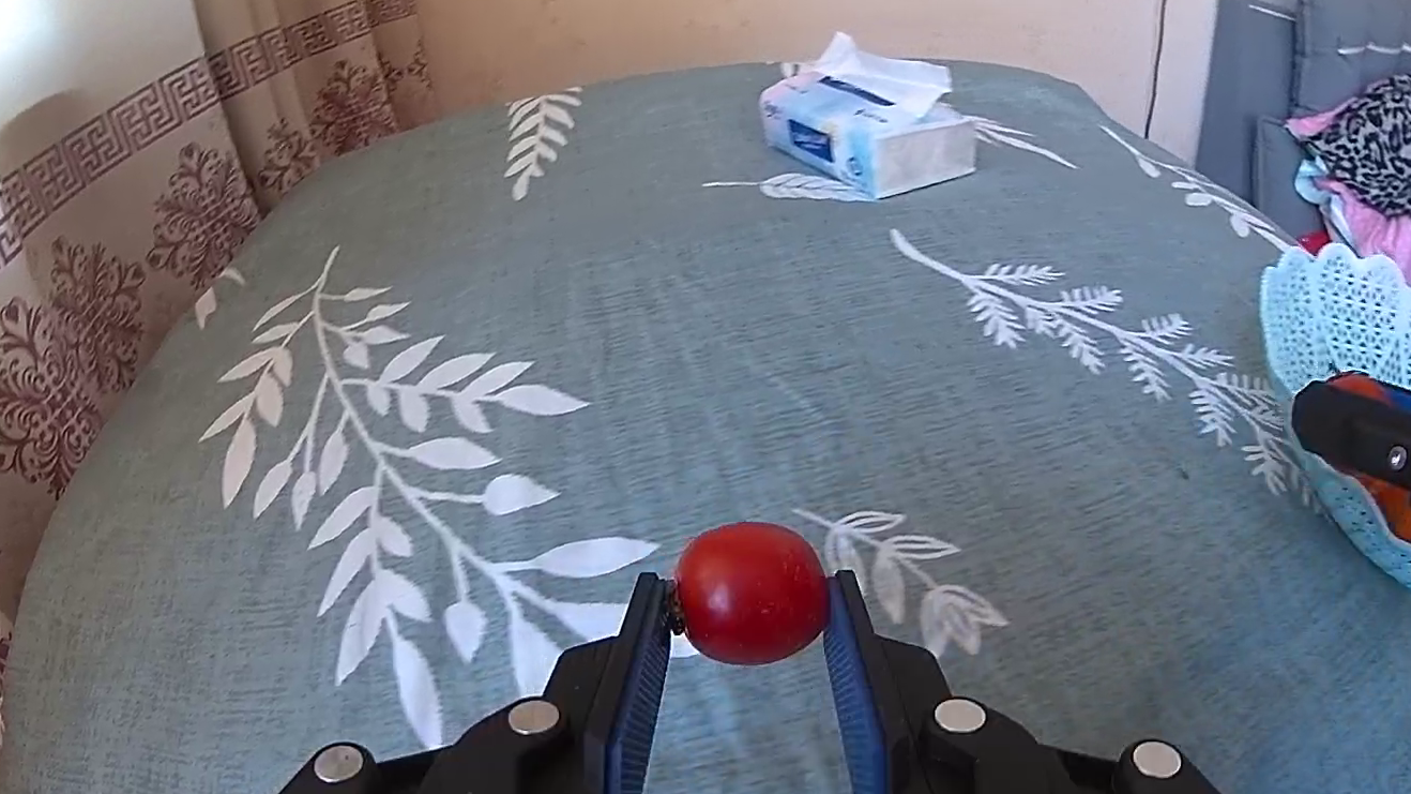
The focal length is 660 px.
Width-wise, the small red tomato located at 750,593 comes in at 0.026 m.
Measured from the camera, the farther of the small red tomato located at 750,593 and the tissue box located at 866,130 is the tissue box.
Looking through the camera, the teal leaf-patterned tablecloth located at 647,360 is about 0.283 m away.
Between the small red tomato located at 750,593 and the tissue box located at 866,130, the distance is 0.324 m.
